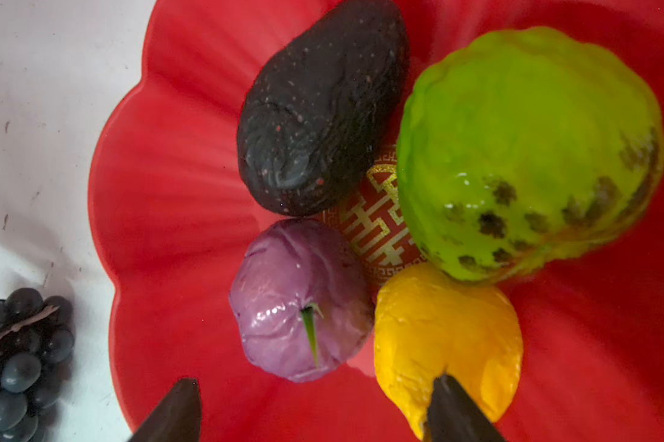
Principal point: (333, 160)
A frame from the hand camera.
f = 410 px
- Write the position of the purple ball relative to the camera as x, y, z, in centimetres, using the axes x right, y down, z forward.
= (-0.6, 3.5, 14.8)
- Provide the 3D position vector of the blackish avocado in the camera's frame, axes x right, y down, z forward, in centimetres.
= (0.3, -2.4, 14.7)
